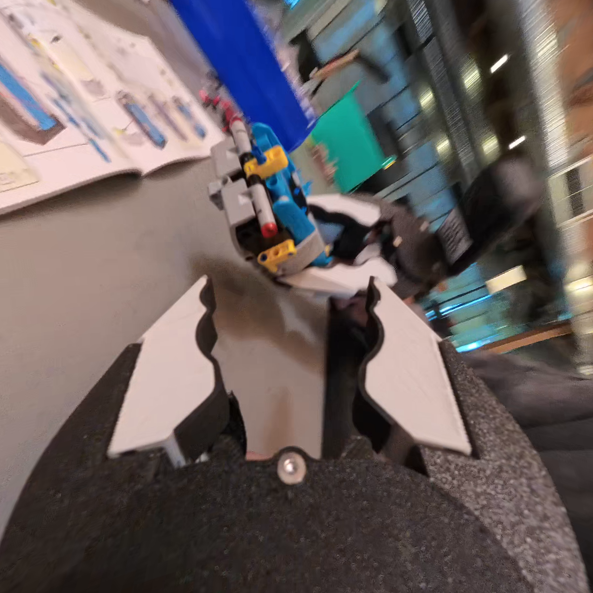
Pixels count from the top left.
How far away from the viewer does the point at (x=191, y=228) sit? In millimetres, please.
215 millimetres
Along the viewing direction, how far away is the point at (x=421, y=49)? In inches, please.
175.5 inches
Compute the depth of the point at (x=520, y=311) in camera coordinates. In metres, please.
4.945 metres
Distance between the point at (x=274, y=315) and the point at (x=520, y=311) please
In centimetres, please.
634.6 centimetres
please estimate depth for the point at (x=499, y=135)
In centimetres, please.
432.6 centimetres
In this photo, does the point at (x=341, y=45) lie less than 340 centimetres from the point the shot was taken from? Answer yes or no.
No
